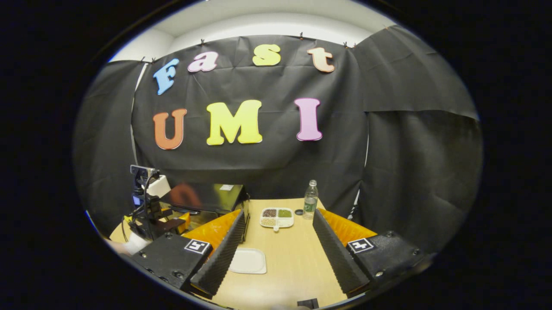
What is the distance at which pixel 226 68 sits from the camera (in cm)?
71.7

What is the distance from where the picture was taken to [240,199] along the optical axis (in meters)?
0.512

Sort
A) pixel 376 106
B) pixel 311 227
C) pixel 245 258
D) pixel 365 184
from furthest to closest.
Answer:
1. pixel 365 184
2. pixel 376 106
3. pixel 311 227
4. pixel 245 258

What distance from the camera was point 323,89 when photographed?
0.779 metres

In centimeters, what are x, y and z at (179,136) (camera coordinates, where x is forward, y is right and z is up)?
(75.3, -65.6, 16.3)

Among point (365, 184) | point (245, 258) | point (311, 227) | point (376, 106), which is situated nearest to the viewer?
point (245, 258)

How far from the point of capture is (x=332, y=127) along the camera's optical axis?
836 mm

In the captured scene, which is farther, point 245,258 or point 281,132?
point 281,132

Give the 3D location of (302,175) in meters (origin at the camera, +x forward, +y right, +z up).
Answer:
(0.865, 0.168, -0.134)

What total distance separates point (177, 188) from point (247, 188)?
0.439 metres

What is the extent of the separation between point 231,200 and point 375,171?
88.2 centimetres

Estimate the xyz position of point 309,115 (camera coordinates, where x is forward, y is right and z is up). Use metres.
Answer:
(0.808, 0.204, 0.300)

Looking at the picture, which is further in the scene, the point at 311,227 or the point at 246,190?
the point at 246,190

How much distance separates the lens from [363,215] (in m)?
0.820

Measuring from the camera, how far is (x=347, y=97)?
0.799 m

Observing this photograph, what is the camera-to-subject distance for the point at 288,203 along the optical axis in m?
0.739

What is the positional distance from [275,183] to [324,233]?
0.764 meters

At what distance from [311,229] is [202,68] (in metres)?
1.304

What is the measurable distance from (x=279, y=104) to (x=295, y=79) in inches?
9.66

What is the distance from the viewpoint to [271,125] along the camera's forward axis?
2.681 ft

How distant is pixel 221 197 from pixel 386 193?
0.928 metres

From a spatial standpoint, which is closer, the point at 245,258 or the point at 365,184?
the point at 245,258

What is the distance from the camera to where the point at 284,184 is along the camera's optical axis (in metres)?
0.862
